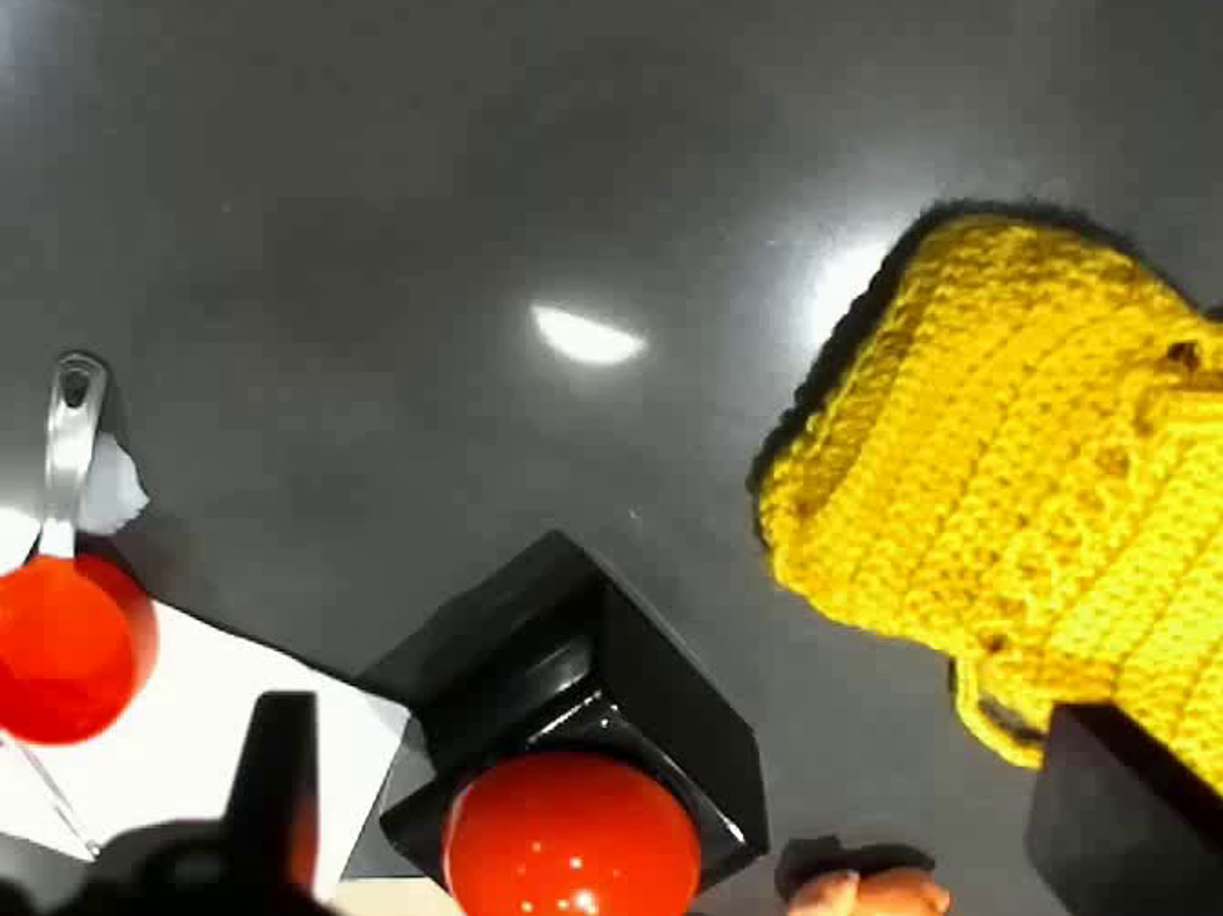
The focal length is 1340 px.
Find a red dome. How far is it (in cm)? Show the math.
Location: (572, 862)
Edge pixels: (442, 868), (701, 854)
Size in pixels = √((701 − 442)² + (868 − 854)²) = 259 px
Physical size ≈ 8.7 cm
Distance from the camera = focal length × physical size / size in pixels = 1340 × 8.7 / 259 = 45.0 cm
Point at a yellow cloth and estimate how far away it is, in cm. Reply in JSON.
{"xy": [1205, 515], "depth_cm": 42.1}
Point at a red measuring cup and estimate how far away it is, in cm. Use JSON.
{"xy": [53, 654], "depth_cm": 52.4}
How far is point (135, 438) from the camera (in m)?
0.51
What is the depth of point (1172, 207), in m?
0.41
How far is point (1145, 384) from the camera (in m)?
0.41
